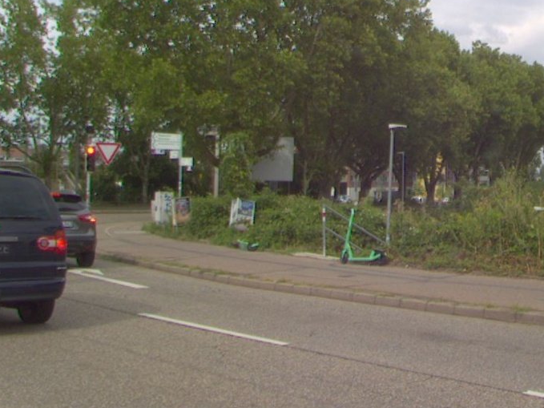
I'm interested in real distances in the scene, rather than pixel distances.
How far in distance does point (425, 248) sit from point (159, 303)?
6.59 m

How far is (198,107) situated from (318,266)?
29614 millimetres

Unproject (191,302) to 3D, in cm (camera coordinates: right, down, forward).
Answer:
(-111, 136, 1183)

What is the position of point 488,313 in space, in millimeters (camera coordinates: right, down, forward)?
(2849, 1409, 10152)

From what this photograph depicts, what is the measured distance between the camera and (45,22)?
6934cm

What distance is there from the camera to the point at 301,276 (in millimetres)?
14555

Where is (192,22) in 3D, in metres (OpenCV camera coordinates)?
(-4.22, -9.66, 44.82)

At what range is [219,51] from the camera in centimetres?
4446

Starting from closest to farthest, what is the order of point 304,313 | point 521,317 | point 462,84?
point 521,317, point 304,313, point 462,84

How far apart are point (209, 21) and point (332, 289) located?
38.6 meters

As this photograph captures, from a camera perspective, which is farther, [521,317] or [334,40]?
[334,40]

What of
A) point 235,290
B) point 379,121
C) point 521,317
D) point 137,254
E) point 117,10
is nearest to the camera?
point 521,317

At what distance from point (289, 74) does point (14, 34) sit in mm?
36598

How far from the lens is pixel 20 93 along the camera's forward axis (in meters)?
66.8

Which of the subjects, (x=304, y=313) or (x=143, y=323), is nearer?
(x=143, y=323)

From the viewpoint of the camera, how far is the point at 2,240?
29.0 ft

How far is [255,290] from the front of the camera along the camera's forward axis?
1396 cm

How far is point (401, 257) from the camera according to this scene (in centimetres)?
1631

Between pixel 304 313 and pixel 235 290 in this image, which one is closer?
pixel 304 313

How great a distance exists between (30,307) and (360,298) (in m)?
4.64

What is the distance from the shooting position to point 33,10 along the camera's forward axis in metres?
64.6

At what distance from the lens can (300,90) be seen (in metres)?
51.2

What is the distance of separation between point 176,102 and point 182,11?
537cm
